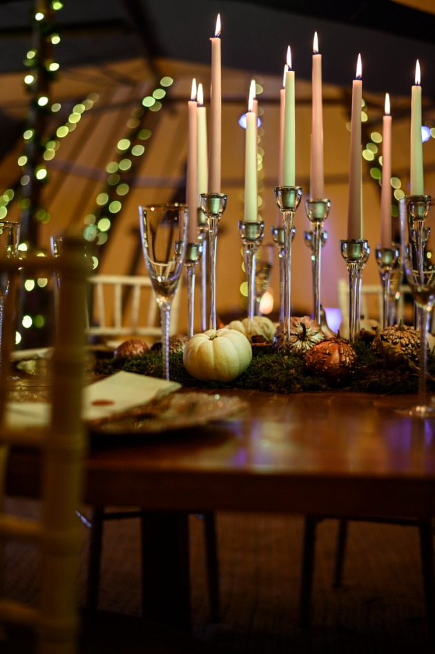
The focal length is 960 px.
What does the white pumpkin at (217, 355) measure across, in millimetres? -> 93 millimetres
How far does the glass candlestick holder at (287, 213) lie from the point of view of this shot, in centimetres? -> 136.9 centimetres
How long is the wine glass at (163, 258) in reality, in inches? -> 8.7 inches
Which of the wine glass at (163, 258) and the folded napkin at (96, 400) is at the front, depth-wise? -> The folded napkin
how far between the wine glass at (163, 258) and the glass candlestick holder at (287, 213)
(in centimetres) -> 24.4 centimetres
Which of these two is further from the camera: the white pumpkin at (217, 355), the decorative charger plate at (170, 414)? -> The white pumpkin
